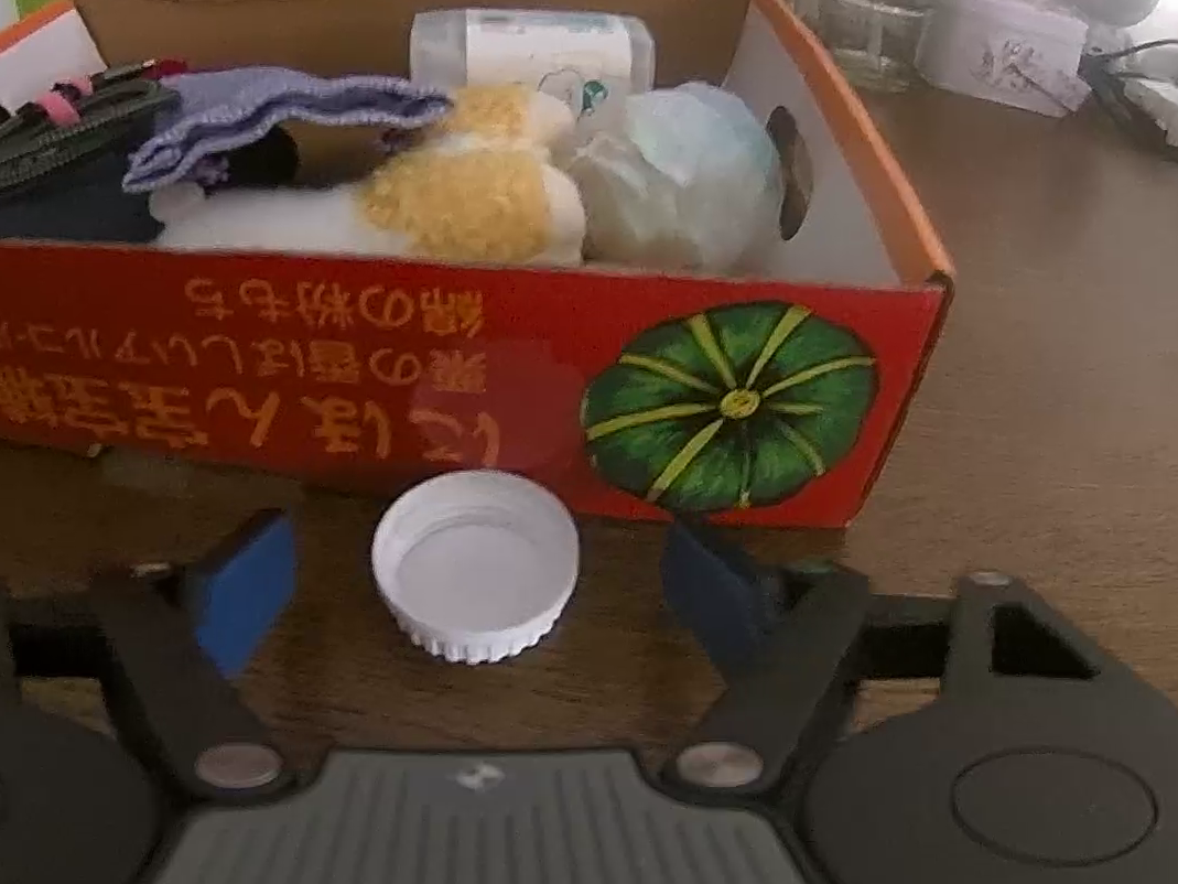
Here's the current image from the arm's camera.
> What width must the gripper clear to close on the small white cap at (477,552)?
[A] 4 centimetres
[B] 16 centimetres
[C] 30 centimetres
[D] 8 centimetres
A
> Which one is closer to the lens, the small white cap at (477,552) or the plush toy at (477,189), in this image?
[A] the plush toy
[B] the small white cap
B
